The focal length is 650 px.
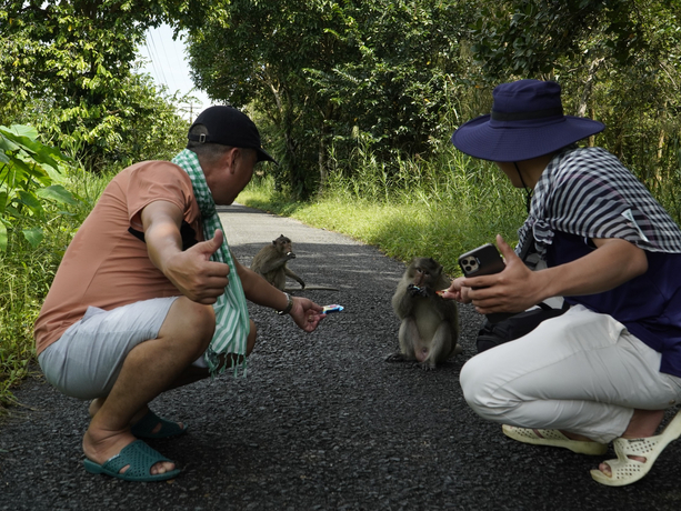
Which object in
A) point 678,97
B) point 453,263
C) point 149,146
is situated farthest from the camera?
point 149,146

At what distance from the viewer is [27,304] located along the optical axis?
4.90 meters

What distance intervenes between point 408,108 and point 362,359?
13336 mm

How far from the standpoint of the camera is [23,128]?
18.4 feet

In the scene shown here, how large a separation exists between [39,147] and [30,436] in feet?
10.1

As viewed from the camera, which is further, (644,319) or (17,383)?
(17,383)

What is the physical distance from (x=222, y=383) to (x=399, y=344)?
1.51 m

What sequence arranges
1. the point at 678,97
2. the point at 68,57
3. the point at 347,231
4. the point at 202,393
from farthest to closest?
the point at 68,57 → the point at 347,231 → the point at 678,97 → the point at 202,393

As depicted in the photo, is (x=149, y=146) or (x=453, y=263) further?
(x=149, y=146)

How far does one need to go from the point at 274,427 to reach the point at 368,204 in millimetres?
12056

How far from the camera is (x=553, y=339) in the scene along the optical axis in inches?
94.0

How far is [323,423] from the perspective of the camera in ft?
10.8

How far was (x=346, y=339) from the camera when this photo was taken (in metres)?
5.17

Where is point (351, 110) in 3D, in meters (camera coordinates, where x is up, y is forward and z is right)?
(4.04, 18.14, 0.31)

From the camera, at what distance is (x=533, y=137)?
8.33 feet

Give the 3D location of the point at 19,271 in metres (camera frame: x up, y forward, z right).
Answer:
(-0.13, 5.32, -2.59)

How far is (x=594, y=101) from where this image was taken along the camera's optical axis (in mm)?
15325

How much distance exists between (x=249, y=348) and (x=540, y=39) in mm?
4277

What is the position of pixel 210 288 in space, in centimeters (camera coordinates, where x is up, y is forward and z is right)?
(-10, 204, -41)

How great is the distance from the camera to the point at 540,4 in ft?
18.5

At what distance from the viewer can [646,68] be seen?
35.0ft

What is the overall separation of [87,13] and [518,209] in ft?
44.0

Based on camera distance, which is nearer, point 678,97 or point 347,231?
point 678,97
